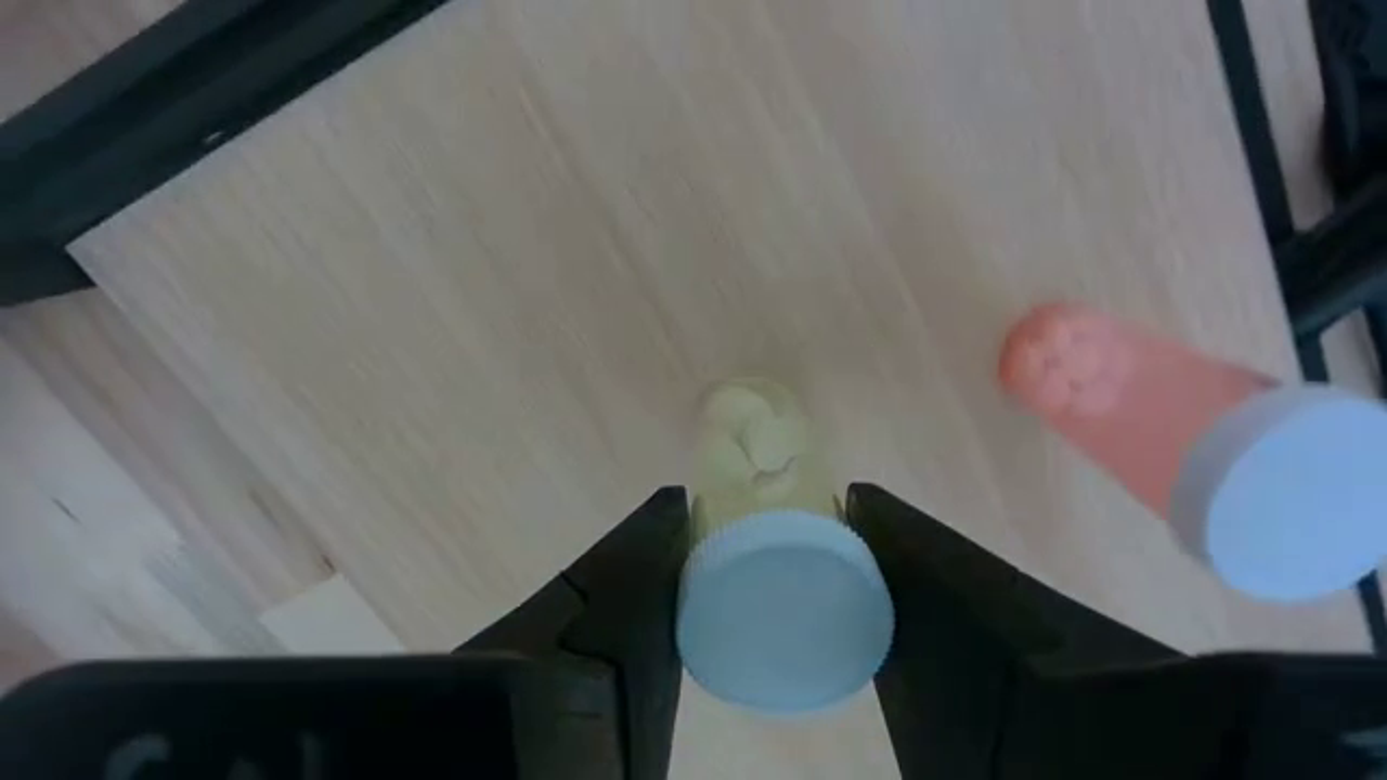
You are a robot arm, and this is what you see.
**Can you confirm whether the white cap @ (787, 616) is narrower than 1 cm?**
no

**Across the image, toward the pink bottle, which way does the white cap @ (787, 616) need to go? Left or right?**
right

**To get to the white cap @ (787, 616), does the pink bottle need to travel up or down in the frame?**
down

